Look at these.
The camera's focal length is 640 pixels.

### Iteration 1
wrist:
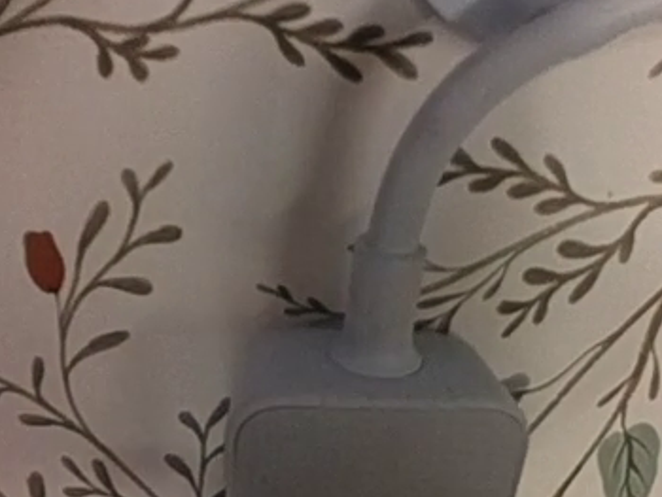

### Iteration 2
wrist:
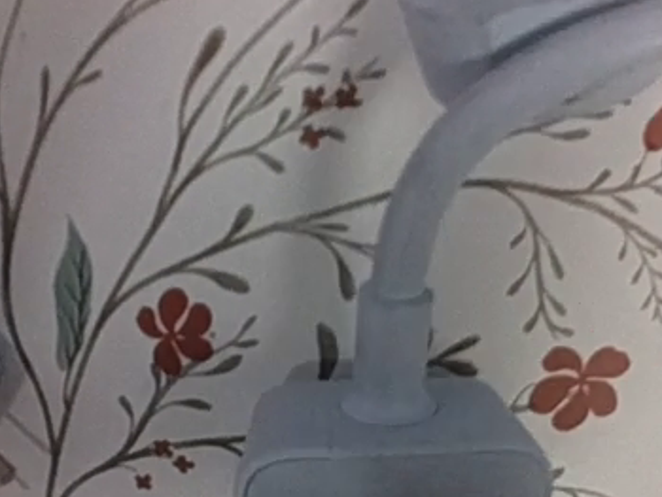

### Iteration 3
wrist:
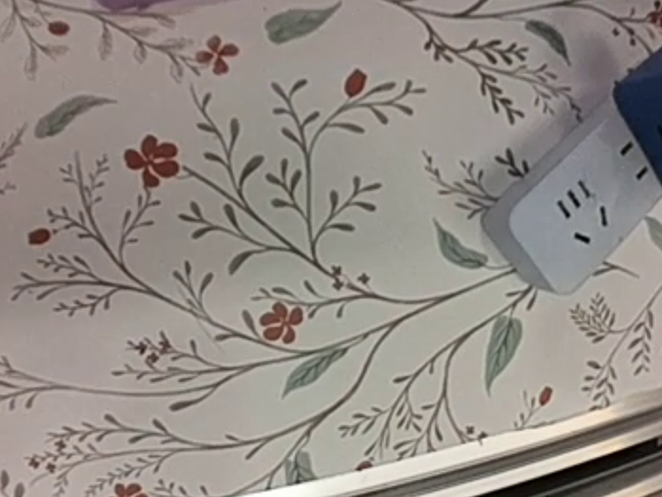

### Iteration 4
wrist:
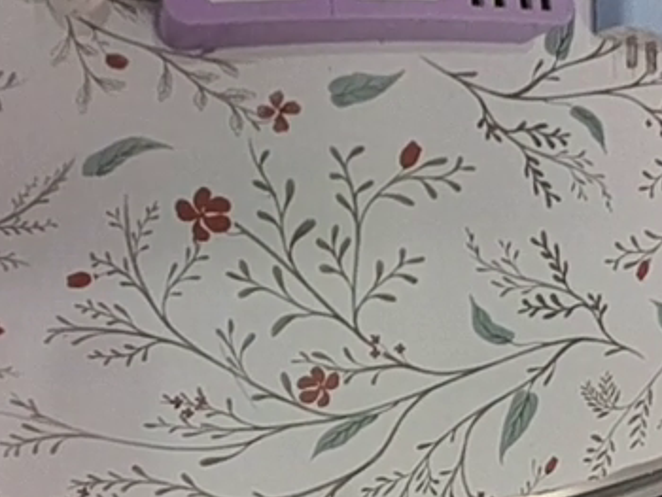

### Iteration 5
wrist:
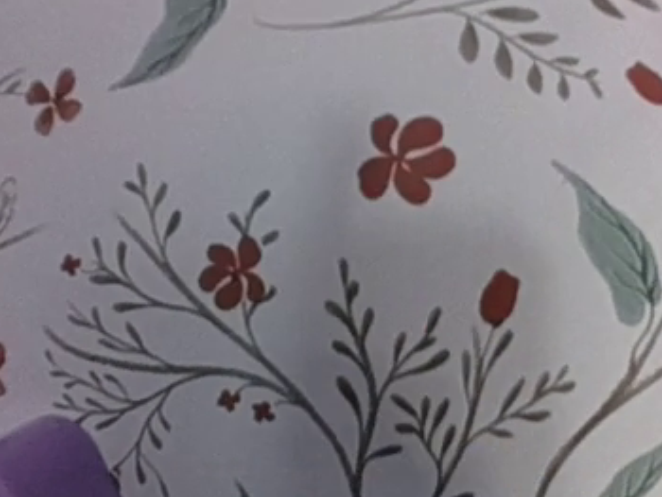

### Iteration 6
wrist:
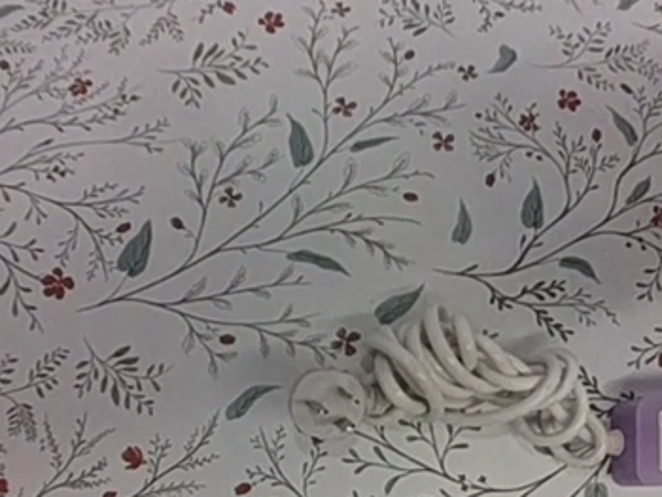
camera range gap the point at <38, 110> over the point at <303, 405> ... 5.0 cm
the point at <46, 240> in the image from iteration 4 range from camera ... 21.3 cm
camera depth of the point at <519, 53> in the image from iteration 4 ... 26.3 cm
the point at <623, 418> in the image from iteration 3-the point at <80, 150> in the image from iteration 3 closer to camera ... The point at <80, 150> in the image from iteration 3
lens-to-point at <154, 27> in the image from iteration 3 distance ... 23.0 cm
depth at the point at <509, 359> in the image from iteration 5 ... 10.9 cm
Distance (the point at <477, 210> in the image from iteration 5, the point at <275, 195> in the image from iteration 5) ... 3.5 cm
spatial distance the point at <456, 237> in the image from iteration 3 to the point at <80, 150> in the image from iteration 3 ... 15.0 cm
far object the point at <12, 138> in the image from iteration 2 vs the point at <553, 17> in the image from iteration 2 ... The point at <12, 138> in the image from iteration 2
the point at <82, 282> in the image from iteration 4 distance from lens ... 21.7 cm
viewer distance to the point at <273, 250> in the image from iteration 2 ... 11.0 cm
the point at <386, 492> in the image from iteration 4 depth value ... 25.1 cm
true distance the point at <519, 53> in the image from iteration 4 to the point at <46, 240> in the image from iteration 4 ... 20.4 cm
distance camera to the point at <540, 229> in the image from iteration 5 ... 10.9 cm
